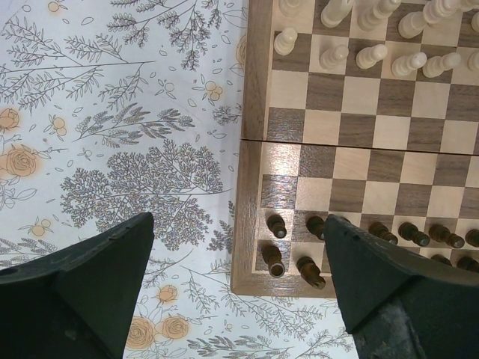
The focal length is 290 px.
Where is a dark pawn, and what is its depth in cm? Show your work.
Pixel: (408, 231)
Edge pixels: (400, 227), (429, 241)
Apparent size = √((429 − 400)² + (241 − 227)²) = 32 px
Actual size ≈ 2.7 cm
Depth = focal length × actual size / apparent size = 290 × 2.7 / 32 = 24.5 cm
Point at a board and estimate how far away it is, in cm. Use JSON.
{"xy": [367, 146], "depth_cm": 25.1}
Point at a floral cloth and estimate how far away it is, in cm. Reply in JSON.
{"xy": [120, 90], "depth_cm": 26.1}
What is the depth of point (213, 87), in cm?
26.3
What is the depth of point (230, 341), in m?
0.308
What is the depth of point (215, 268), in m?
0.293
